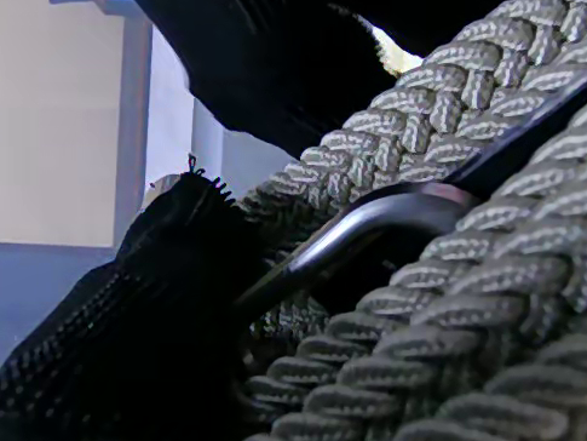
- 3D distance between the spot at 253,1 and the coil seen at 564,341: 46 millimeters.
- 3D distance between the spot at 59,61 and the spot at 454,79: 346 millimeters.
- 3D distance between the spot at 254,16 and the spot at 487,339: 42 millimeters.
